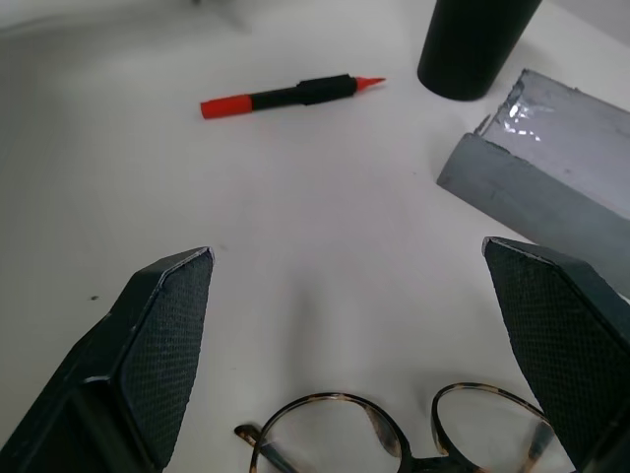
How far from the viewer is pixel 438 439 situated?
0.14m

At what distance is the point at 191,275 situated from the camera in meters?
0.08

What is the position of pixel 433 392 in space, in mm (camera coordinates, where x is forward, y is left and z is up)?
(157, -50, -64)

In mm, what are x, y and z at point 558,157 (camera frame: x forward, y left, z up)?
(259, -166, 53)

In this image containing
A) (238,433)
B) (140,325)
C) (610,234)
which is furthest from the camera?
(610,234)

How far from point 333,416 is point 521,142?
22.1 cm

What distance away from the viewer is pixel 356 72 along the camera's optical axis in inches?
11.79

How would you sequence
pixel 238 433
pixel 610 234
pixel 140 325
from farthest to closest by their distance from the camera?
pixel 610 234, pixel 238 433, pixel 140 325

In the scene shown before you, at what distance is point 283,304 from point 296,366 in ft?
0.09

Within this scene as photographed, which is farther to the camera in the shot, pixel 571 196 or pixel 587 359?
pixel 571 196

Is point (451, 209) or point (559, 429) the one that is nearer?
point (559, 429)

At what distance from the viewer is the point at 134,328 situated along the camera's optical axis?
62 mm

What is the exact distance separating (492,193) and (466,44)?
4.48 inches

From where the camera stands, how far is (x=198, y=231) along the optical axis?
0.627ft

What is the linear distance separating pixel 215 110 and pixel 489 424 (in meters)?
0.22

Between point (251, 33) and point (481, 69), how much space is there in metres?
0.18

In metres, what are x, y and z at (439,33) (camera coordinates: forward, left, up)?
(0.268, -0.089, 0.140)

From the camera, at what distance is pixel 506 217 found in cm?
21.6

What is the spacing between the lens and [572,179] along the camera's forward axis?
0.25 metres

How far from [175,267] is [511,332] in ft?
0.25

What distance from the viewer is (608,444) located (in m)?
0.06

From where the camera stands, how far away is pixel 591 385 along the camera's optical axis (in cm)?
6.4
